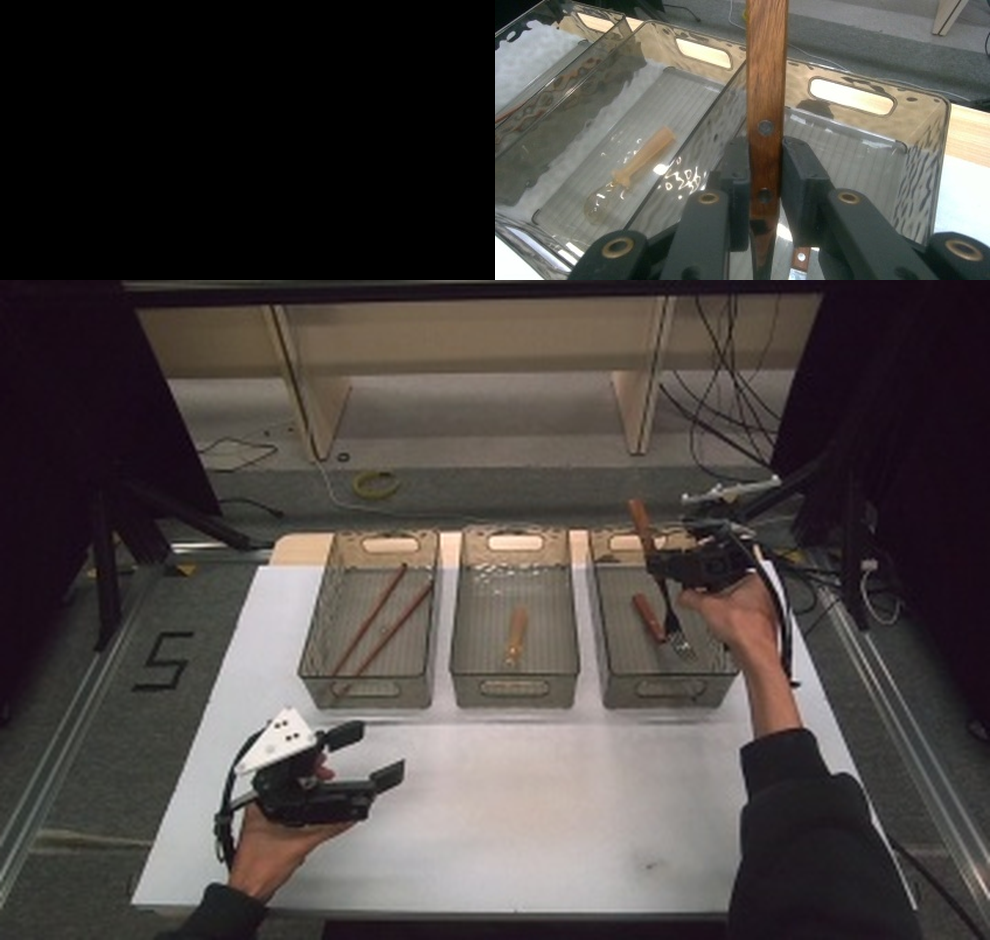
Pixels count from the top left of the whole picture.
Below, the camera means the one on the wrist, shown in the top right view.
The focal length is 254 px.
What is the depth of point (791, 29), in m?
1.446
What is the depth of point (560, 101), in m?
0.258
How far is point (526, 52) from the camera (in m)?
0.371
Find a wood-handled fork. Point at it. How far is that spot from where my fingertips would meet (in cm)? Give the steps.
Where the fingertips would meet: at (762, 159), depth: about 11.2 cm
Wood-handled fork: at (766, 70), depth: about 8.3 cm
Forward = object depth - fingertip depth = 8.3 - 11.2 = -2.9 cm
Right of the fingertips: about -0.1 cm
Down from the fingertips: about -3.1 cm
Distance = sqrt(forward^2 + right^2 + down^2) = sqrt((-2.9)^2 + (-0.1)^2 + (-3.1)^2) = 4.2 cm
